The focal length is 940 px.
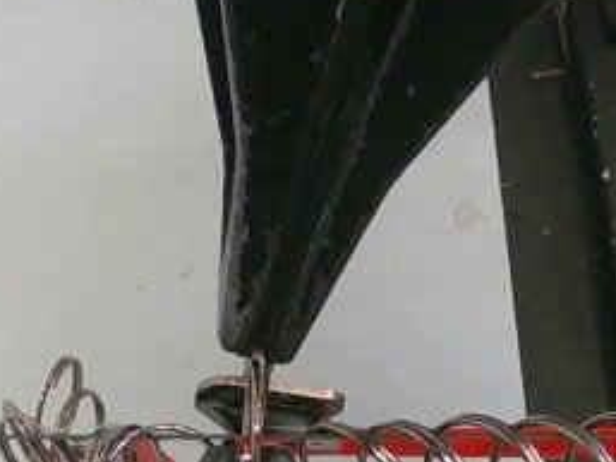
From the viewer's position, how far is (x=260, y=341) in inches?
5.32

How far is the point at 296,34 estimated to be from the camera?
10.4 centimetres

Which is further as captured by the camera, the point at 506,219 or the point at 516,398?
the point at 506,219

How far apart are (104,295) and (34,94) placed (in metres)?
0.118

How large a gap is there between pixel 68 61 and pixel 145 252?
4.58 inches

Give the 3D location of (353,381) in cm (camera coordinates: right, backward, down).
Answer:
(1.8, -37.1, 6.1)

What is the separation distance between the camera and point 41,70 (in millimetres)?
464

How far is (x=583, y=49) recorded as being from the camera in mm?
431

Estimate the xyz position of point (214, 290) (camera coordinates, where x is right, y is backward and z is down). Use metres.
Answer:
(-0.040, -0.398, 0.026)

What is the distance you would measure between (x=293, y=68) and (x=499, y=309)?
0.289m

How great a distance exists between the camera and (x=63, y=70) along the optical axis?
0.462 meters

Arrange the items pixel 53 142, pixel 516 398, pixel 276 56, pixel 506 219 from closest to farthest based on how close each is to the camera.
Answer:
1. pixel 276 56
2. pixel 516 398
3. pixel 506 219
4. pixel 53 142

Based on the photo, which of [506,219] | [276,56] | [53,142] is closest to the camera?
[276,56]

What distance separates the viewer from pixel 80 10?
47.9cm

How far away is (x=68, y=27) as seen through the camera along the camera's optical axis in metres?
0.475

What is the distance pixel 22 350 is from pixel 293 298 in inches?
11.52

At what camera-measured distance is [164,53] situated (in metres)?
0.461

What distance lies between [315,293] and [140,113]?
0.331 meters

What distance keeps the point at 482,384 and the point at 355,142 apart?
269 mm

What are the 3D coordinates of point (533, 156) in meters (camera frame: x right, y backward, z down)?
(0.097, -0.420, -0.031)

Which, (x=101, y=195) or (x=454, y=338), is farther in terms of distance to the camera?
(x=101, y=195)

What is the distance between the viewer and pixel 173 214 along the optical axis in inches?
16.44

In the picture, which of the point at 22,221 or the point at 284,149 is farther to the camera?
the point at 22,221
